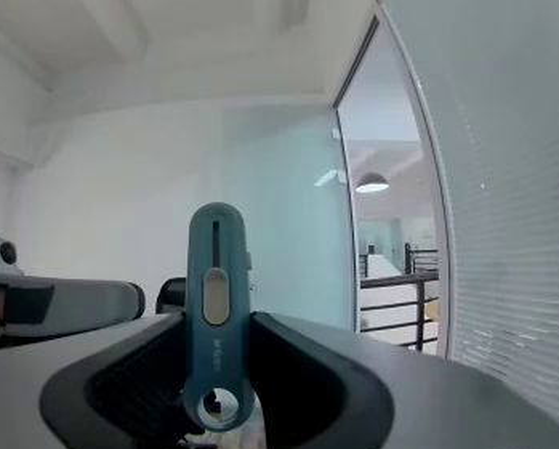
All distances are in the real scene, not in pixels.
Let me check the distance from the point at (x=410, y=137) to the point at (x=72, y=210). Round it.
304 cm or so.
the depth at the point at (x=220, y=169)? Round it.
172 cm.
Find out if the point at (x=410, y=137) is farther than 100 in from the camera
No
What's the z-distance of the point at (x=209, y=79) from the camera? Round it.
It's about 184 cm away.
